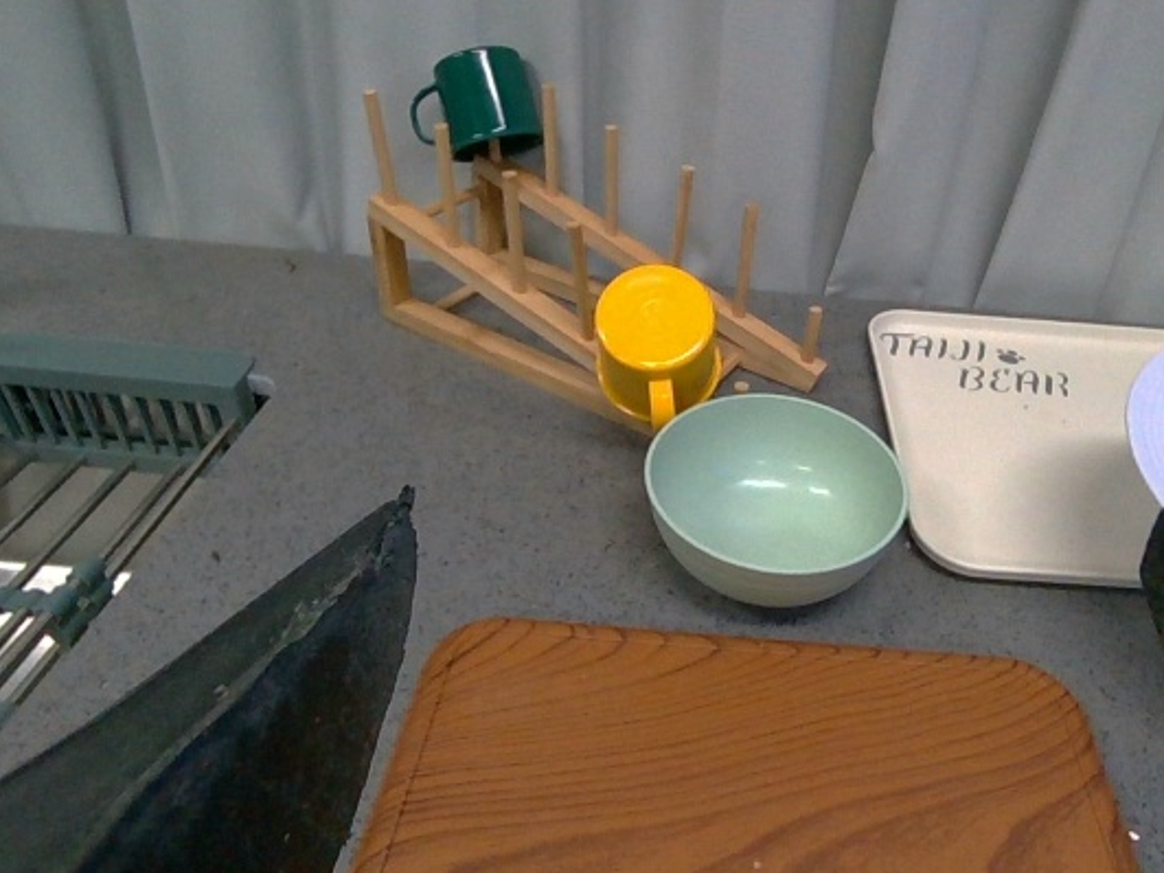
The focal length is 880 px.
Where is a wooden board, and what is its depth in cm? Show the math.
Position in the image: (573, 755)
Edges: (395, 753), (1097, 753)
Apparent size = 1097 - 395 = 702 px
Real size ≈ 30.6 cm
Depth = focal length * real size / apparent size = 880 * 30.6 / 702 = 38.4 cm
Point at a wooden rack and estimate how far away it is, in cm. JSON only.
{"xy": [476, 257], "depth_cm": 59.5}
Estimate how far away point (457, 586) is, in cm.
45.6
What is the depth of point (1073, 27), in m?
0.606
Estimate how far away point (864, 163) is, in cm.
68.6
